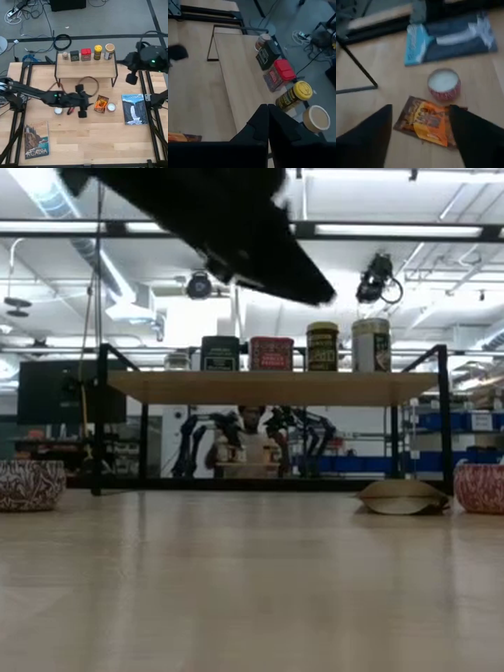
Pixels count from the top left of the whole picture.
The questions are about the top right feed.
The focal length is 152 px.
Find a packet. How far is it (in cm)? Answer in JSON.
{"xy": [428, 122], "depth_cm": 26.8}
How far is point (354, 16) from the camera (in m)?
2.701
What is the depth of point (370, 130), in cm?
6.7
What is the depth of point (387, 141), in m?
0.088
